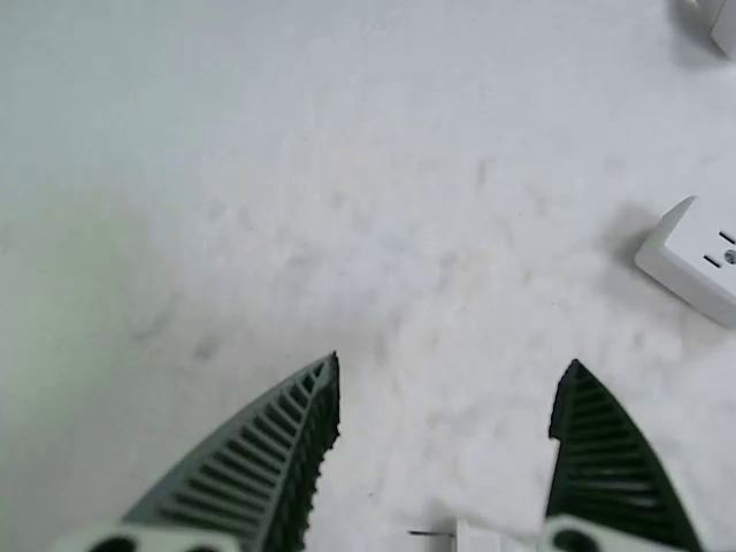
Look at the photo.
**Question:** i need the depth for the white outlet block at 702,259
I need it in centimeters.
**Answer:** About 17.6 cm from the camera.

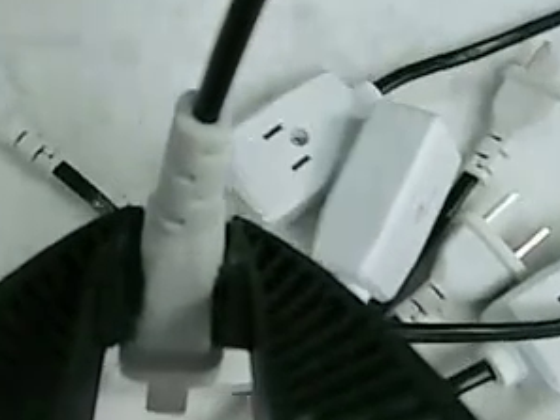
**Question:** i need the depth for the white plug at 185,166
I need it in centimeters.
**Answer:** About 11.7 cm from the camera.

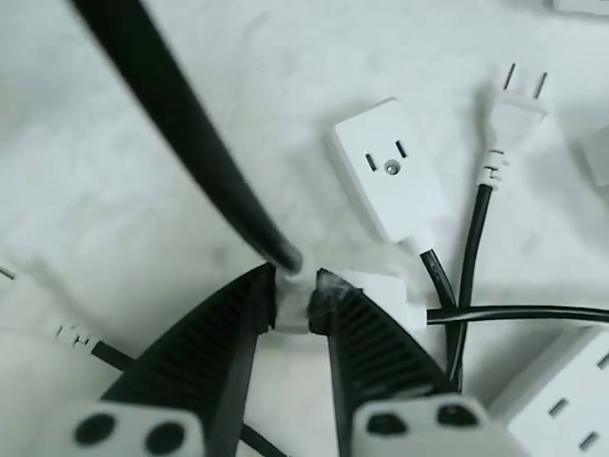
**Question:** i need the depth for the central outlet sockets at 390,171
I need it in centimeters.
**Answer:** About 16.3 cm from the camera.

